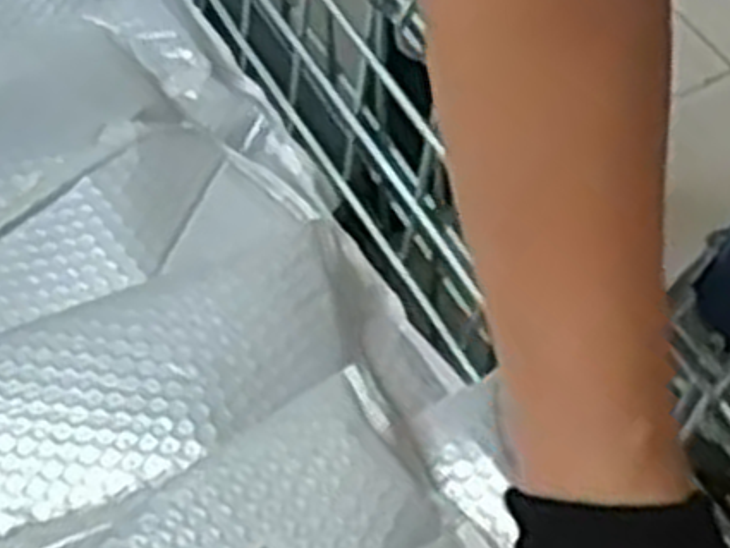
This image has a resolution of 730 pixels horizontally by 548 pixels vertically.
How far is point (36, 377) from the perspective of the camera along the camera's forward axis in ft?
1.925

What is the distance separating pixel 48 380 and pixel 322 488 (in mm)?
133

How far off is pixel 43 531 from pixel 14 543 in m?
0.014

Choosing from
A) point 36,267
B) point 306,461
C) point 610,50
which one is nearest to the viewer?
point 610,50

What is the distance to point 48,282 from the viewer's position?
626 mm

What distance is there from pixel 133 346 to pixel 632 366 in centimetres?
25.0

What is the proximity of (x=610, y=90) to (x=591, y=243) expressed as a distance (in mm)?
45

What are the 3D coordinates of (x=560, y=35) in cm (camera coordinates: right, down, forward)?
(5.5, -6.7, 38.2)

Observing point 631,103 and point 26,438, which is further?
point 26,438

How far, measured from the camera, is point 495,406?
609 mm

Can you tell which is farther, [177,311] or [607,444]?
[177,311]

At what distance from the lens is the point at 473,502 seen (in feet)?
1.889

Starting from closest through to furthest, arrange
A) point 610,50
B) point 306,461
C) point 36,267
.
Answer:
point 610,50 < point 306,461 < point 36,267

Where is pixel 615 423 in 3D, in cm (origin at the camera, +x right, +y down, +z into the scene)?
(7.4, 4.4, 41.9)

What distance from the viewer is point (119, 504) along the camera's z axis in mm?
555

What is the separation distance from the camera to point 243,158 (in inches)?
27.08

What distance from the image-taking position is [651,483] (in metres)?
0.423

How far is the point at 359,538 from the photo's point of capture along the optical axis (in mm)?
530

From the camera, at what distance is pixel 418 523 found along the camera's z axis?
21.26 inches

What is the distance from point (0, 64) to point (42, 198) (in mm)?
132

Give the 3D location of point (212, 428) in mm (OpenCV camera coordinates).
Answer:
(-64, 64, 566)
